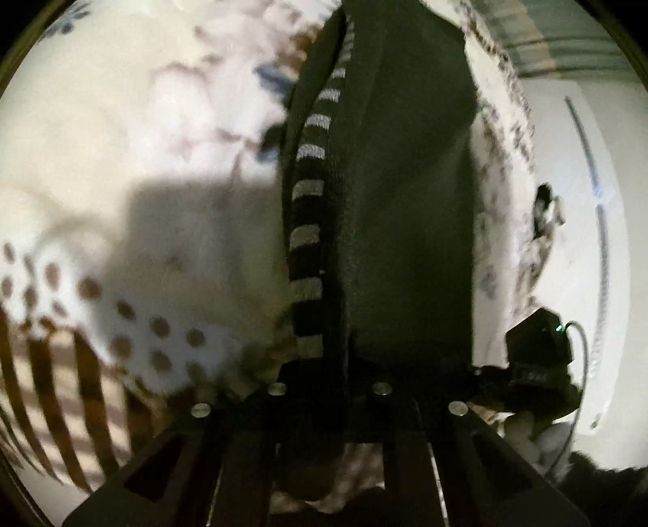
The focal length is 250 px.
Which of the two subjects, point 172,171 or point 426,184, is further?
point 426,184

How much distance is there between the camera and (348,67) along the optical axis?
0.138 meters

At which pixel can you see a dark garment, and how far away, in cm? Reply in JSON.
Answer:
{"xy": [405, 203], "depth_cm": 19.1}

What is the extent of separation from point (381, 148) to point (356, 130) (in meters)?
0.030

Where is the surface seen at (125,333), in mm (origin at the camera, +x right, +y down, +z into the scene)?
(-102, 29, 89)

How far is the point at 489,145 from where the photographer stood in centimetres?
32.4

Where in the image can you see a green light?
[559,328]

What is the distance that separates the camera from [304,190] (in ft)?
0.400

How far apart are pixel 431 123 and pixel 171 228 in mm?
250

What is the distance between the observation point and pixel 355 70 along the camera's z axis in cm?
14.2

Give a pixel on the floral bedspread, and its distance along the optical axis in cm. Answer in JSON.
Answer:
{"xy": [162, 122], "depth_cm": 8.6}

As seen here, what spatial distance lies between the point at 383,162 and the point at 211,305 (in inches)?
6.22

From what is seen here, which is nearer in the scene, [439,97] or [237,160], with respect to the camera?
[237,160]

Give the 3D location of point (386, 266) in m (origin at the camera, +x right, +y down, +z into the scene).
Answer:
(0.045, -0.006, 0.186)

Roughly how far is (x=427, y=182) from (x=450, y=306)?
124mm

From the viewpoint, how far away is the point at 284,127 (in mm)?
134

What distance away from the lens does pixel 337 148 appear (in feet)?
0.447

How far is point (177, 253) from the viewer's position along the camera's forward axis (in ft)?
0.347

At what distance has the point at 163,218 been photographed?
98 mm

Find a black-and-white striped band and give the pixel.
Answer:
[308, 227]

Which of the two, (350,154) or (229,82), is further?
(350,154)
